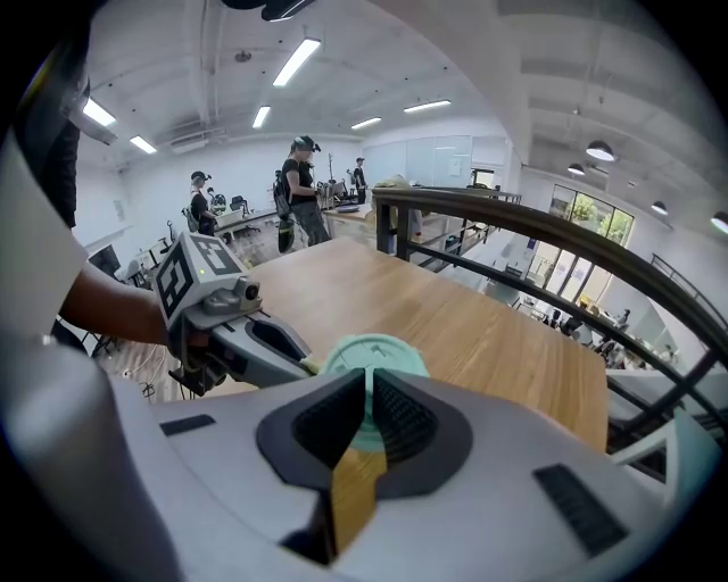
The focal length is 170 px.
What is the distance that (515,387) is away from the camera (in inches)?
9.38

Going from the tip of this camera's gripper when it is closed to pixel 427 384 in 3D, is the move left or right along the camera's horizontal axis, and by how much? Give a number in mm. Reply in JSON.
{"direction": "right", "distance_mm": 37}

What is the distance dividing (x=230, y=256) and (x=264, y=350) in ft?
0.41

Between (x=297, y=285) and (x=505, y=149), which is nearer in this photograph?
(x=297, y=285)

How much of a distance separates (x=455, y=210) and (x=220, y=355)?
0.68 m

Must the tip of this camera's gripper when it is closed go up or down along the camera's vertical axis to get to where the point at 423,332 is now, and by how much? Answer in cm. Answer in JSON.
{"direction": "down", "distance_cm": 4.9}

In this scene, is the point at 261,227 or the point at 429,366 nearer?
the point at 429,366

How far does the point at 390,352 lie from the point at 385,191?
750 mm

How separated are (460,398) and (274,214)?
2745 millimetres

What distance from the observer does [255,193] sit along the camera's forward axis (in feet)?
14.48

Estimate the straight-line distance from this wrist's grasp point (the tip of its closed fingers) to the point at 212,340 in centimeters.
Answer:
13.2

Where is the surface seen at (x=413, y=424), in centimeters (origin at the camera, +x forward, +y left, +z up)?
(6.5, -2.0, -6.3)

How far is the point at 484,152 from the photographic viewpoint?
3.27m

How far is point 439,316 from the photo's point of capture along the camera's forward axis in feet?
1.33

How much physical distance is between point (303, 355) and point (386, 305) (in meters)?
0.31

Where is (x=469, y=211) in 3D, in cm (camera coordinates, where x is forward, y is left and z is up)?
(49.6, -32.9, 24.9)

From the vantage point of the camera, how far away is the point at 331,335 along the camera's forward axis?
0.37 meters

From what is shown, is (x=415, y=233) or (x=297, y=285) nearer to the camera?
(x=297, y=285)

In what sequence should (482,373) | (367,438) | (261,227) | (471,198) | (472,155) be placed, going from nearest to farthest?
(367,438)
(482,373)
(471,198)
(472,155)
(261,227)

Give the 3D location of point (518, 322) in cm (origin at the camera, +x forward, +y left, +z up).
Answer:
(36.7, -39.2, -9.3)

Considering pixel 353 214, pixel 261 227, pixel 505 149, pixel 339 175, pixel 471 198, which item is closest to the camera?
pixel 471 198

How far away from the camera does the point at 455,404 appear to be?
0.198 feet

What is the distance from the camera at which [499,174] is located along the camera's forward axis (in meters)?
3.27

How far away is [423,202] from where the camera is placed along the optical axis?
23.71 inches

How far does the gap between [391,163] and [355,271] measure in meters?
5.91

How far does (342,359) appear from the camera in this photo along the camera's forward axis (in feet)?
0.43

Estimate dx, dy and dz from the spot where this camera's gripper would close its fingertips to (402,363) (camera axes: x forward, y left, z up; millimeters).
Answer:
(19, -32, -6)
